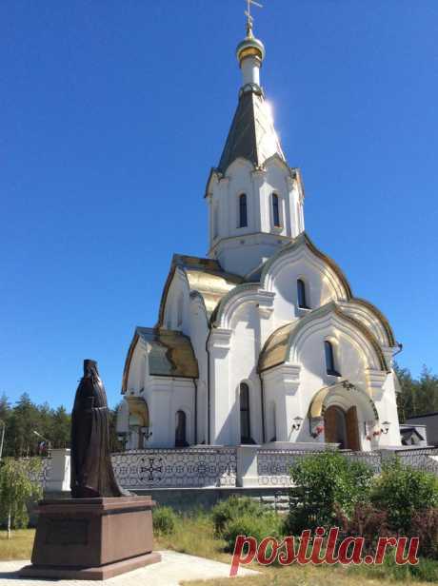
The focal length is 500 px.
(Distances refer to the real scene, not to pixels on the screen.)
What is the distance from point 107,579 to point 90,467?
4.75ft

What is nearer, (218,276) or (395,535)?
(395,535)

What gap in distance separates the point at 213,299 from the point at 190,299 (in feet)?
4.20

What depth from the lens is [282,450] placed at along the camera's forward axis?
13422 millimetres

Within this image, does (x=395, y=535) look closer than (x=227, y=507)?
Yes

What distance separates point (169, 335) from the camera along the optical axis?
64.5 ft

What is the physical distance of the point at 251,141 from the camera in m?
23.5

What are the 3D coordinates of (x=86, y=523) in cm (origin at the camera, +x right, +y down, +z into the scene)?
(-172, 299, 652)

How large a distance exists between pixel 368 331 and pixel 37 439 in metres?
51.1

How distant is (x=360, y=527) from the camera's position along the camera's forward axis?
321 inches

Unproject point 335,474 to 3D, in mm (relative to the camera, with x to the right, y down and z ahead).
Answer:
(2241, 3485, 9688)

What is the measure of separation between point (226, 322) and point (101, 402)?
1051 cm

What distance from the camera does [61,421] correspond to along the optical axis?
6272 centimetres

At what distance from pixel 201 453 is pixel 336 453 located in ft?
11.5

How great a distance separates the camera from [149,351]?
18.5 meters

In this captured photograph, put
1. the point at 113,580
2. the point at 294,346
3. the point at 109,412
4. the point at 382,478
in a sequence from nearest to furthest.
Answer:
the point at 113,580
the point at 109,412
the point at 382,478
the point at 294,346

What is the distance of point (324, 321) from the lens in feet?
58.3

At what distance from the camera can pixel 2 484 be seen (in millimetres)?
10102

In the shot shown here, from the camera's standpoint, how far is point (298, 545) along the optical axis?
842cm

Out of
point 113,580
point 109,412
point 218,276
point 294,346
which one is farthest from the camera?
point 218,276

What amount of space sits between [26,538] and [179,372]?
9.11 m

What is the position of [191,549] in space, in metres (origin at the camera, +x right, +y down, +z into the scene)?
(-0.45, 4.29, 8.43)

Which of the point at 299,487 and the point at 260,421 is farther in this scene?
the point at 260,421
